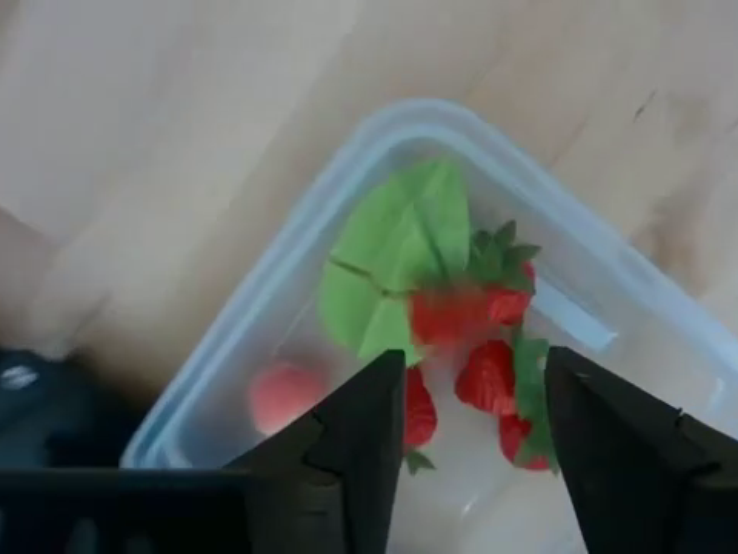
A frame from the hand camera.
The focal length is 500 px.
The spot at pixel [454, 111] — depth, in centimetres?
18.9 cm
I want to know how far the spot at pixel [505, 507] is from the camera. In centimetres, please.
23.1 cm
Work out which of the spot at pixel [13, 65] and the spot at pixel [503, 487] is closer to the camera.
the spot at pixel [13, 65]
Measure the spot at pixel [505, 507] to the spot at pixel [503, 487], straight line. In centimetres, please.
1.1 cm
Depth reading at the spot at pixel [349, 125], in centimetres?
19.3 cm
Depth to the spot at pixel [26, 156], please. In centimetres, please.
20.1 cm
